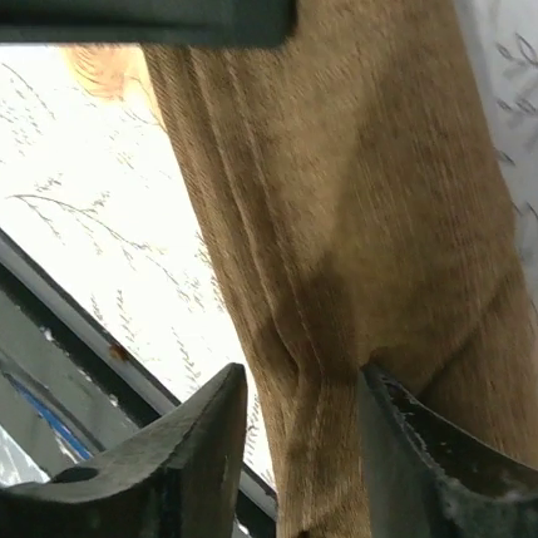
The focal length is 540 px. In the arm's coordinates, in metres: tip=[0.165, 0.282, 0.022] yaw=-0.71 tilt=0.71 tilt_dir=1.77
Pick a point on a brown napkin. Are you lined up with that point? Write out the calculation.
Brown napkin: pixel (327, 128)
Where the gripper would land if it went straight down: (303, 372)
Error right in the picture ≈ 0.002 m
Error up in the picture ≈ 0.064 m
Picture right, in the arm's axes = (cos(yaw), sin(yaw)) = (cos(-0.71), sin(-0.71)) = (0.758, -0.652)
Picture up, in the arm's axes = (-sin(yaw), cos(yaw)) = (0.652, 0.758)
Move = error right × picture right + error up × picture up = 0.002 × (0.758, -0.652) + 0.064 × (0.652, 0.758) = (0.043, 0.047) m
Target = tip + move = (0.165, 0.282) + (0.043, 0.047) = (0.208, 0.329) m
Distance to move = √(0.043² + 0.047²) = 0.064 m
Lined up (within 0.02 m)? 0.064 ≥ 0.02, so no
